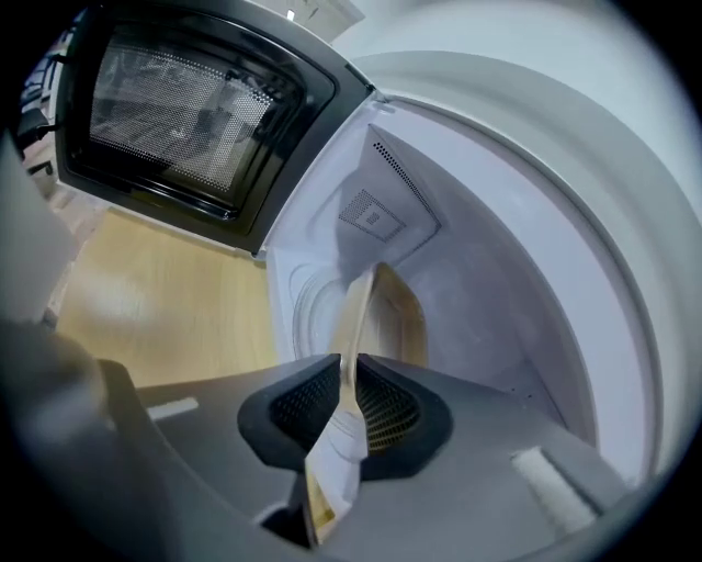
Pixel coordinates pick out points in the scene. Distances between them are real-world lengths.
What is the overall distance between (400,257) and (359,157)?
0.25 metres

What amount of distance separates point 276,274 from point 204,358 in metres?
0.12

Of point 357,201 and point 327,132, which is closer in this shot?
point 327,132

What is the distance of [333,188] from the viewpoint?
0.17 m

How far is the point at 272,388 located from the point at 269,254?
0.619 feet

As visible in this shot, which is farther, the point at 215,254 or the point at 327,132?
the point at 215,254

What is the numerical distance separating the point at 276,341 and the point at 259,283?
0.281 ft

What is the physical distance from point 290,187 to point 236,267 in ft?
0.42

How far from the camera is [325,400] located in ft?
0.30

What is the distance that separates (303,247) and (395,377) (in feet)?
0.65

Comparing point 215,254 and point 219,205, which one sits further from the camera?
point 215,254

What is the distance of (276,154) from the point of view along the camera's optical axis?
5.02 inches

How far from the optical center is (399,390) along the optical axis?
6.8 cm

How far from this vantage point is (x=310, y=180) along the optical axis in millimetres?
153

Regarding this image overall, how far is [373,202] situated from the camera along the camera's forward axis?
0.773 ft

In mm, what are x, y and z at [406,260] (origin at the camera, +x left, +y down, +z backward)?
(-120, -37, -350)

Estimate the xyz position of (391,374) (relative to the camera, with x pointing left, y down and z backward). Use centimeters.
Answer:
(-2.1, 5.1, -7.8)

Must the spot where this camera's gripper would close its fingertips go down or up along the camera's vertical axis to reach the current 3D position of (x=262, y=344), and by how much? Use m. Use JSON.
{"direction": "down", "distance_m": 0.024}

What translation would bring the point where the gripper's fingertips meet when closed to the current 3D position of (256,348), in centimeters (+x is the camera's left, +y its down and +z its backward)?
(10.0, 2.7, -5.6)

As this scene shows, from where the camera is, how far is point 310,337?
0.17 metres

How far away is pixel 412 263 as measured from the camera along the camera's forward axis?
335 millimetres

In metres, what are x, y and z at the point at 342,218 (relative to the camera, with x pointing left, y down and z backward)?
(0.013, -0.090, -0.246)

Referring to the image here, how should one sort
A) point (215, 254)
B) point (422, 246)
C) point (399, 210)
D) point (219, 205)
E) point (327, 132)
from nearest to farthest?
1. point (327, 132)
2. point (219, 205)
3. point (215, 254)
4. point (399, 210)
5. point (422, 246)

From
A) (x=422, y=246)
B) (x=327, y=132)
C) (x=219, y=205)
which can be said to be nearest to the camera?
(x=327, y=132)

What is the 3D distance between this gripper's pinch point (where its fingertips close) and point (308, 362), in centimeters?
2.3

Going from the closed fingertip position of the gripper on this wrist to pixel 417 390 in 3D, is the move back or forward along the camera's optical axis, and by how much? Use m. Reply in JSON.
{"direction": "back", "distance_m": 0.044}

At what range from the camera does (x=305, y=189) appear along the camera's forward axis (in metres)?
0.16
